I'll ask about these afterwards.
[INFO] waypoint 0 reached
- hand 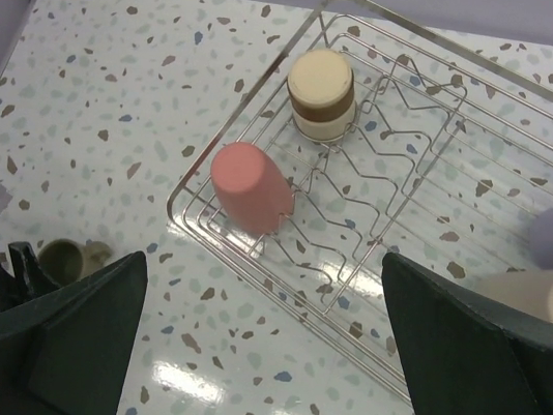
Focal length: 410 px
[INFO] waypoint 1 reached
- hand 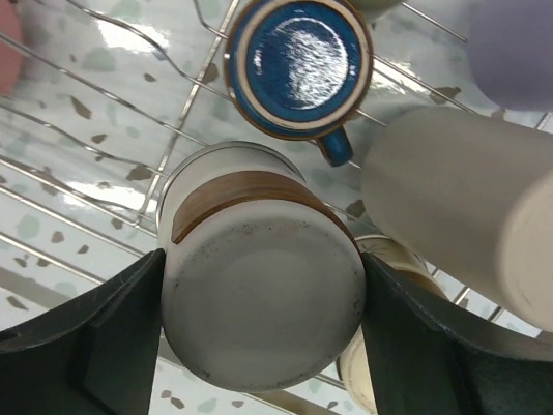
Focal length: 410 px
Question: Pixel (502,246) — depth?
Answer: About 12.8 centimetres.

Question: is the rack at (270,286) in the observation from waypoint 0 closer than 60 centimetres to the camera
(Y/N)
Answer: Y.

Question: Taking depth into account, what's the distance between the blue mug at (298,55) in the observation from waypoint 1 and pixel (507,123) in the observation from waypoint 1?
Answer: About 9.9 centimetres.

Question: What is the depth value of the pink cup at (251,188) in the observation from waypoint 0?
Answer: About 37.1 centimetres.

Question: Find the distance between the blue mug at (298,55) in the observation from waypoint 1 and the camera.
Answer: About 15.5 centimetres.

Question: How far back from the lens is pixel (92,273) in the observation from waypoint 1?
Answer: About 30.3 centimetres.

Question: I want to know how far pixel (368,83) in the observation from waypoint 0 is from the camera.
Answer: About 52.5 centimetres.

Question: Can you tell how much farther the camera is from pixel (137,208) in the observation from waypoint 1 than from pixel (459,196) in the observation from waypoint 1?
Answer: About 13.5 centimetres.

